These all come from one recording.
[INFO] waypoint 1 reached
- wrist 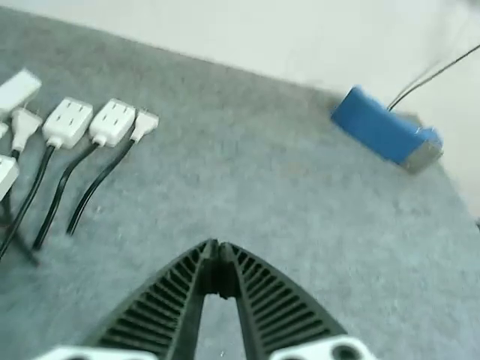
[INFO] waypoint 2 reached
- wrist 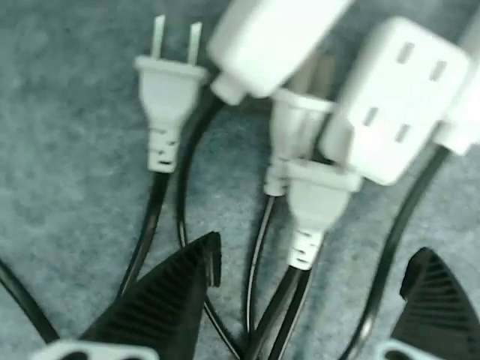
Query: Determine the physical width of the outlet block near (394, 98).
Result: 3.1 centimeters
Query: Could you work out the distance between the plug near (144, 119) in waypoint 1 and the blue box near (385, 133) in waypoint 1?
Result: 32.7 centimeters
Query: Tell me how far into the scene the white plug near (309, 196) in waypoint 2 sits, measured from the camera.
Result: 11.4 centimeters
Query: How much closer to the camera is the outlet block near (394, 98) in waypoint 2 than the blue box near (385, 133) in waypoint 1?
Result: 37.5 centimeters
